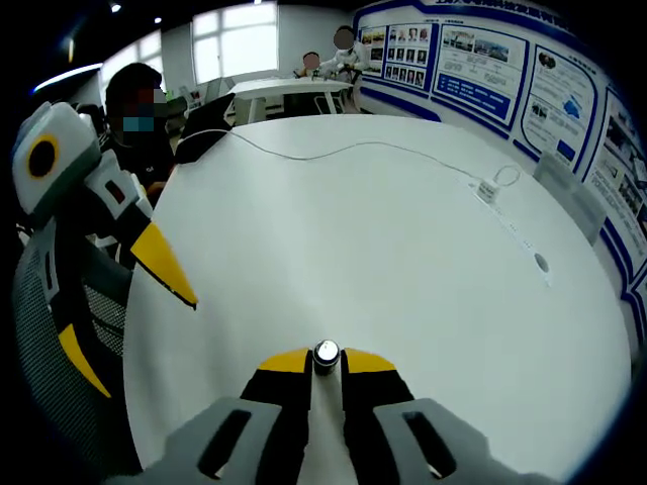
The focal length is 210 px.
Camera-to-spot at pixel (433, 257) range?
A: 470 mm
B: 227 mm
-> B
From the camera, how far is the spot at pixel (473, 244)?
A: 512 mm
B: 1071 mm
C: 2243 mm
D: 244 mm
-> D
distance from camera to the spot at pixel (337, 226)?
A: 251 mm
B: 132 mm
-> A
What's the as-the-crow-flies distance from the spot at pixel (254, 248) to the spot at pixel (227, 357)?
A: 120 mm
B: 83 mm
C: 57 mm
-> A
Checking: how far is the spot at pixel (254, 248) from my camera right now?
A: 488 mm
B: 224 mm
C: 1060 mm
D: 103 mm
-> B
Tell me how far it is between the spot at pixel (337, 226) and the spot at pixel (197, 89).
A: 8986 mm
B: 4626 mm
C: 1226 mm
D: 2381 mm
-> B
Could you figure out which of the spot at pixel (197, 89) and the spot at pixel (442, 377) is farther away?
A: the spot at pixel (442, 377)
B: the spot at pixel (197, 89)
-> B
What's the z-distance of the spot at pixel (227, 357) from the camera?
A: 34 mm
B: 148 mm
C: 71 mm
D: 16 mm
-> B
